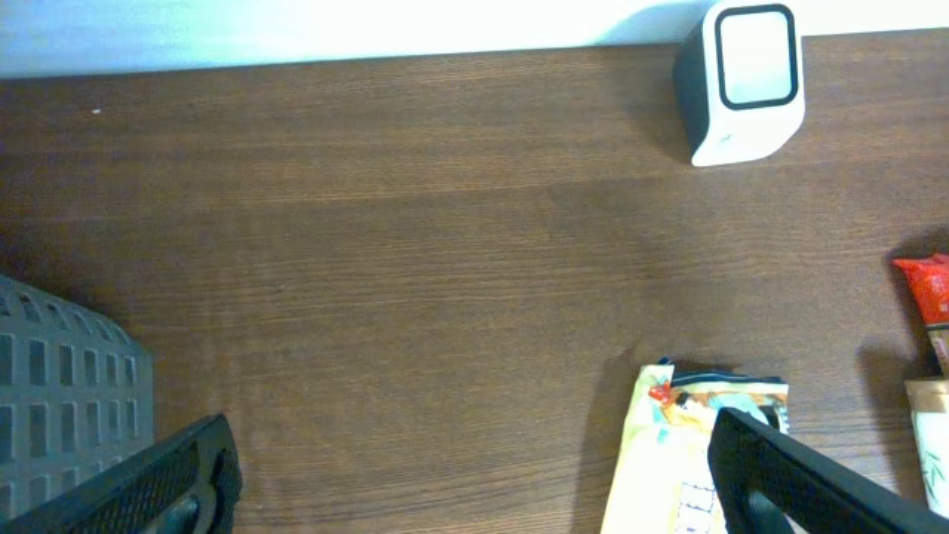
* **the grey slotted basket at 77,424 horizontal side vs hand:** left
* **gripper advance to level with the grey slotted basket at 77,424:** 153 mm
